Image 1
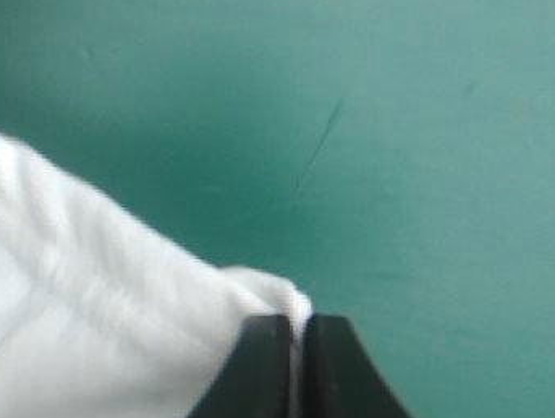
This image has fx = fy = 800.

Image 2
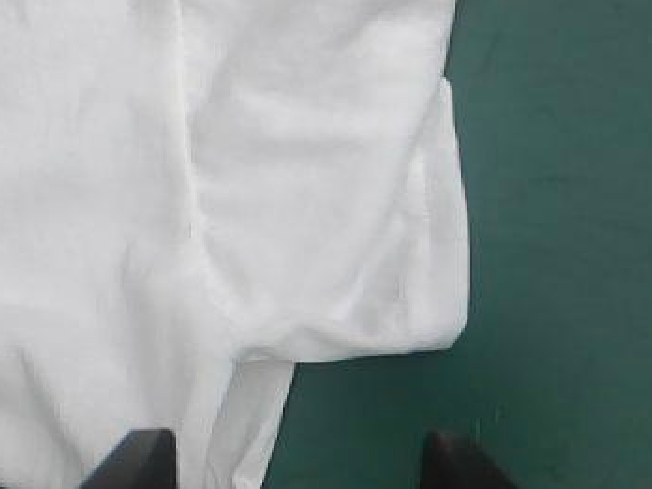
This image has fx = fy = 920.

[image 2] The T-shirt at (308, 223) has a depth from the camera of 0.281m.
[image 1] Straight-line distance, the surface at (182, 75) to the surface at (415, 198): 0.074m.
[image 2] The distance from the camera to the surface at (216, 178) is 0.288m.
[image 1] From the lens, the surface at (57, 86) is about 0.213m away.
